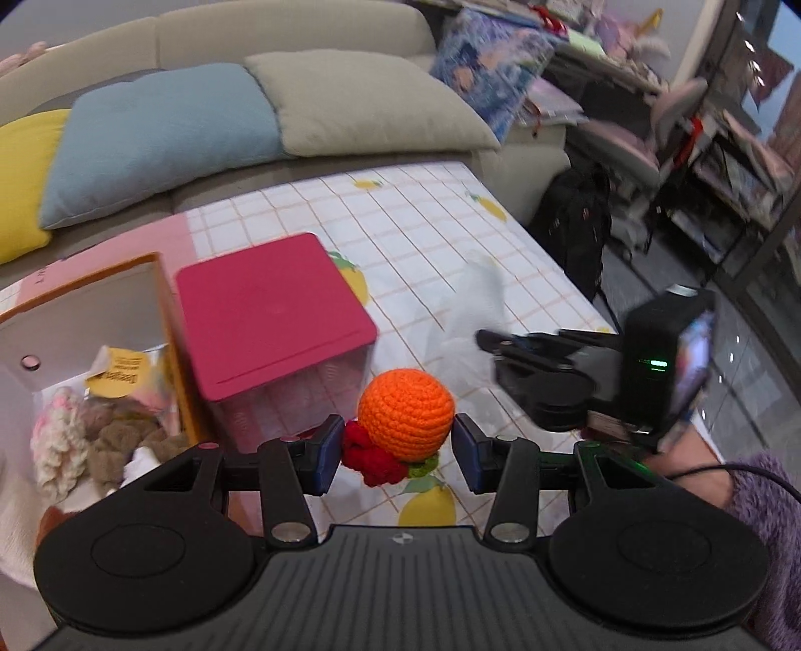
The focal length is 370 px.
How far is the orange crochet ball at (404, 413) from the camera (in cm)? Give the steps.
Real size: about 3.3 cm
Opposite edges: (382, 448), (431, 375)
Size in pixels = sqrt((431 - 382)^2 + (448 - 375)^2) = 88 px
Depth = focal length * real size / size in pixels = 370 * 3.3 / 88 = 13.9 cm
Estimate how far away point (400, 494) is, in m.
0.288
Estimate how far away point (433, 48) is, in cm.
110.9
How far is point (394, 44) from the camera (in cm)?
103.4
